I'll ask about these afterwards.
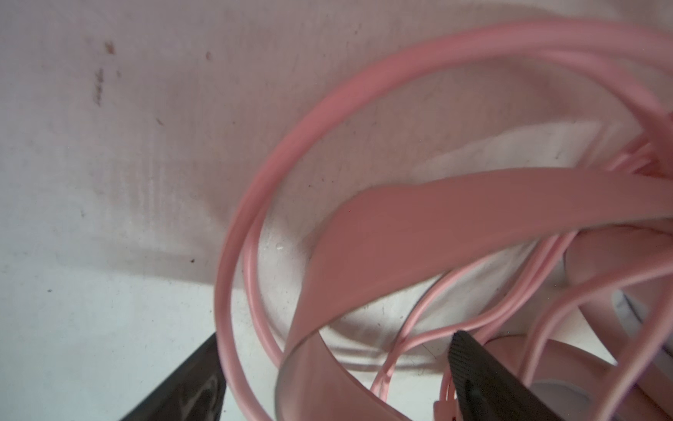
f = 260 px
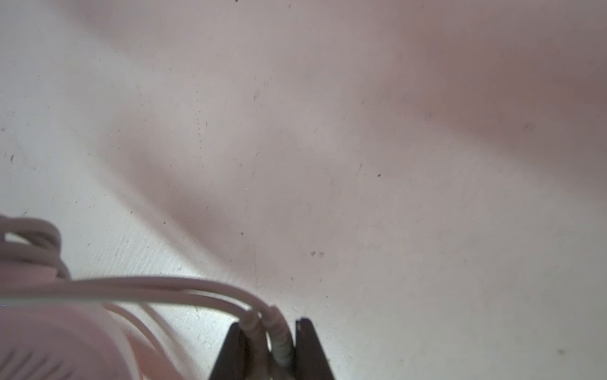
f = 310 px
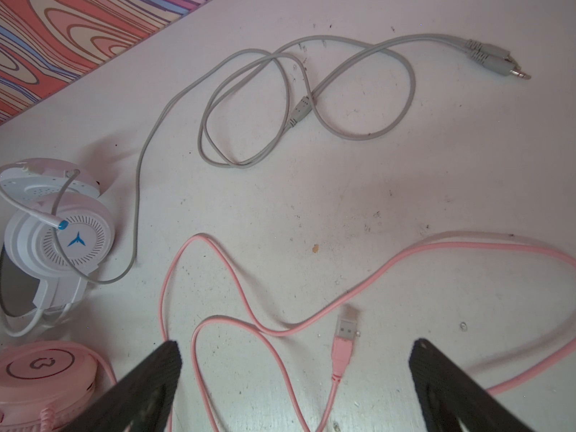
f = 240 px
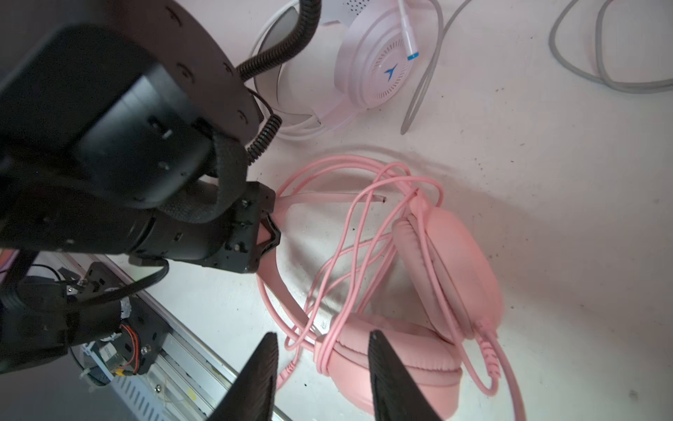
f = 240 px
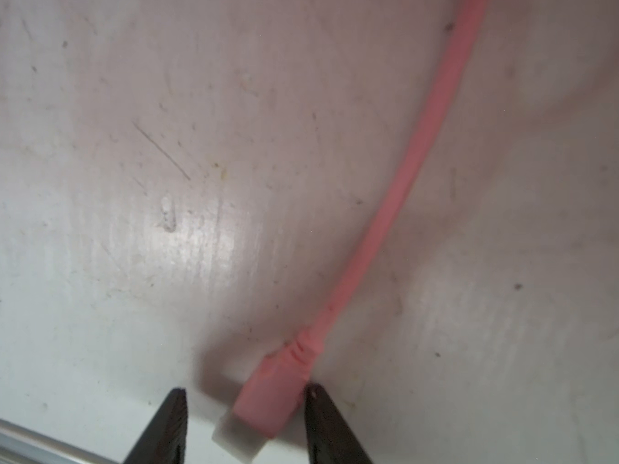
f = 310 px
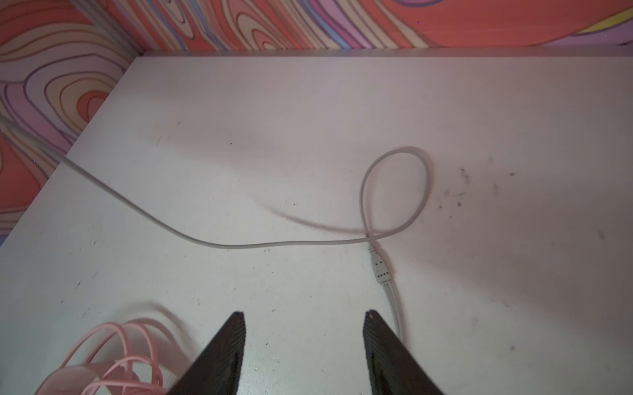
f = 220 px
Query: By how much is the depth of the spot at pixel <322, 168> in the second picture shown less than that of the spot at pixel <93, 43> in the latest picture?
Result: 37.5 cm
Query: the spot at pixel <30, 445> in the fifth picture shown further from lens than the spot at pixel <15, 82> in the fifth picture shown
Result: yes
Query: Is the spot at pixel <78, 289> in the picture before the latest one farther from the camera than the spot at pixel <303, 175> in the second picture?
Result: no
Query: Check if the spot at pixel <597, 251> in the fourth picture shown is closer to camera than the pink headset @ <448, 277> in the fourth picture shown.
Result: no
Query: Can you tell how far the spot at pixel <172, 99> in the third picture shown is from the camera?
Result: 35.4 cm
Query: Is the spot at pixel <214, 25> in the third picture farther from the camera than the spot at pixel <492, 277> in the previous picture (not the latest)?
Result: yes
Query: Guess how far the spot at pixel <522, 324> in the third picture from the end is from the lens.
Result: 21.3 cm
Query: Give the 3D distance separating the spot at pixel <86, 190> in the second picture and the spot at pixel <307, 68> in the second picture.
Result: 22.6 cm
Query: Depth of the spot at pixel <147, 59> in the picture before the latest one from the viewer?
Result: 7.2 cm
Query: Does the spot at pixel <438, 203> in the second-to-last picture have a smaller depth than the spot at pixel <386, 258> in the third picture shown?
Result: yes
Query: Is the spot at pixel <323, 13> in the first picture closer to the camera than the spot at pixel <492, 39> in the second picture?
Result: yes
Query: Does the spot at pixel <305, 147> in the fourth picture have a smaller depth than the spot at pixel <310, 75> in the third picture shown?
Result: no
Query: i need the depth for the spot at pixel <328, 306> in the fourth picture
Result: 27.1 cm
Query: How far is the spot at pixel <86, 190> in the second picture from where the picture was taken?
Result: 27.2 cm
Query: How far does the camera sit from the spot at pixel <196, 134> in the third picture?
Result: 32.8 cm
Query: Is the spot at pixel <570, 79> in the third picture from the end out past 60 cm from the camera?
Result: no
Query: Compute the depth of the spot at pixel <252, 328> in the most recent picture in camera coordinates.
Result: 24.2 cm
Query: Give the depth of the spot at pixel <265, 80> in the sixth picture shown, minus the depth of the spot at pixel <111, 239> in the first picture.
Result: 29.5 cm
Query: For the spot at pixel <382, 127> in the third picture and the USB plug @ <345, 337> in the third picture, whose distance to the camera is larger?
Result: the spot at pixel <382, 127> in the third picture
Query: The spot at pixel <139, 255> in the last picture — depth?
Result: 33.8 cm
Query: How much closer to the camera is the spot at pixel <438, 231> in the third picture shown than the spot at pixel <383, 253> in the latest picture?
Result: 3.1 cm
